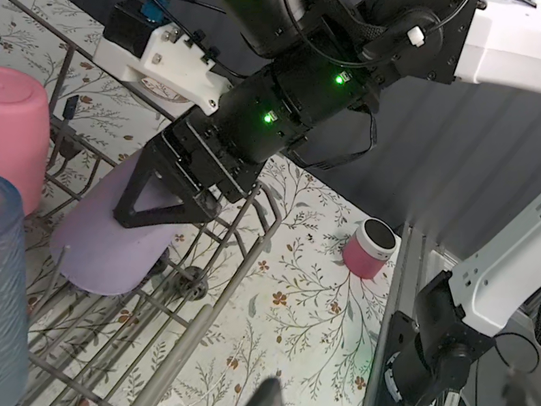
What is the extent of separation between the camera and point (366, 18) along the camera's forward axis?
0.309 meters

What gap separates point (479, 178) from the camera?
0.718 metres

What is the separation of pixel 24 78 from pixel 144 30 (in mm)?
137

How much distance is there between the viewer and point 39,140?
1.399 feet

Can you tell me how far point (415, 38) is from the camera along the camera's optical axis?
269mm

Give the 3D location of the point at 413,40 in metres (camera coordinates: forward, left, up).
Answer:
(0.270, -0.089, 0.096)

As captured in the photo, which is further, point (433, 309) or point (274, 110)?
point (433, 309)

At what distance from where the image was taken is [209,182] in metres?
0.345

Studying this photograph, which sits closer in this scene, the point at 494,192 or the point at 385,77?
the point at 385,77

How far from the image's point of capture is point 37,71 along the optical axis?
67.0 cm

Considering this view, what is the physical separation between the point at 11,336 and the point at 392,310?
453 millimetres

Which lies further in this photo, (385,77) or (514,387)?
(514,387)

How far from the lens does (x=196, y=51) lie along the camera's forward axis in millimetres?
351

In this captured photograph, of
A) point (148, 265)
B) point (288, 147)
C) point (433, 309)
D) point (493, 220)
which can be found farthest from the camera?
point (493, 220)

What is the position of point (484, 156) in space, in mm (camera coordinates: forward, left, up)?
(698, -349, 68)

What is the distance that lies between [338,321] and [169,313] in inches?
8.32

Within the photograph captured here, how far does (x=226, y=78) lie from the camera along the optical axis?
0.366 meters

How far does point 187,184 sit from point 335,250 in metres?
0.377

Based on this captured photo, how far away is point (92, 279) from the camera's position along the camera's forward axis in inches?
16.28

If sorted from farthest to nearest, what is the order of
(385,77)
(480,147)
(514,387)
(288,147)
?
(480,147), (514,387), (288,147), (385,77)

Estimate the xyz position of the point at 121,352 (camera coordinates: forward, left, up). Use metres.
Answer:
(0.470, 0.121, -0.118)

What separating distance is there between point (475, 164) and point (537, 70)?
439mm

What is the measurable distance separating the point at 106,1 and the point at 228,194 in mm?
636
